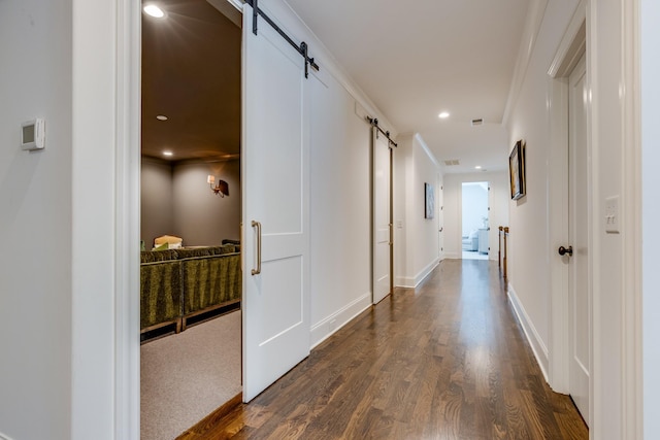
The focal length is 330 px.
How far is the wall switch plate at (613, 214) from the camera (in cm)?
108.7
